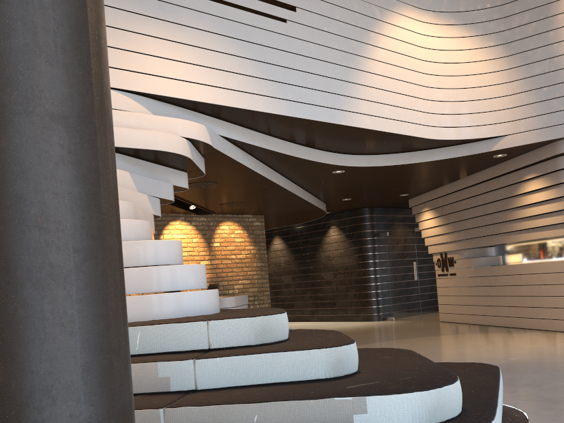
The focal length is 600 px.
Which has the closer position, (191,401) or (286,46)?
(191,401)

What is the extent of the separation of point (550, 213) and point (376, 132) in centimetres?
334

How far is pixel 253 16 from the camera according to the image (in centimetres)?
655

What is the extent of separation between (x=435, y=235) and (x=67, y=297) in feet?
38.5

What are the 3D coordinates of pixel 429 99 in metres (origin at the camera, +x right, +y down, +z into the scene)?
(2.02, -1.52, 8.45)

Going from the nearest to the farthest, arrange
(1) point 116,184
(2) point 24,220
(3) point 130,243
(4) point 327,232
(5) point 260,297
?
(2) point 24,220
(1) point 116,184
(3) point 130,243
(5) point 260,297
(4) point 327,232

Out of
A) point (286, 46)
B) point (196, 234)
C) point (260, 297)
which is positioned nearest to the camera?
point (286, 46)

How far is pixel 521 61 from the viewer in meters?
8.43

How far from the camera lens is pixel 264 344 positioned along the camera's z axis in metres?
3.41

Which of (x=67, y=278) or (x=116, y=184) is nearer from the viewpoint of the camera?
(x=67, y=278)

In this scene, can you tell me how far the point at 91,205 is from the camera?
135cm

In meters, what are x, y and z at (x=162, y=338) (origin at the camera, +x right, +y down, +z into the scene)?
(-0.67, 0.71, 3.31)

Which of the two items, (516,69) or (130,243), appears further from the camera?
(516,69)

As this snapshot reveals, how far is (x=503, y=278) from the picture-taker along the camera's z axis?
10.3m

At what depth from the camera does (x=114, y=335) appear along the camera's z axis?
1352mm

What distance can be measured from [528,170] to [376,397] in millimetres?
7382

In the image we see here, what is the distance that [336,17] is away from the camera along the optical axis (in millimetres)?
7410

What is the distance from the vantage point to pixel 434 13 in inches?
341

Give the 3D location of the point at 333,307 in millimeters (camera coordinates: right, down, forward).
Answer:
(1281, 2397, 14887)

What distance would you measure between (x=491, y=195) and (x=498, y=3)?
3078 mm

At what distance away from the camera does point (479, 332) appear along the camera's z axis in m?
9.80

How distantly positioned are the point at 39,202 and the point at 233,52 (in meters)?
5.27

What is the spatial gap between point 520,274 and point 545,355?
3.83 metres
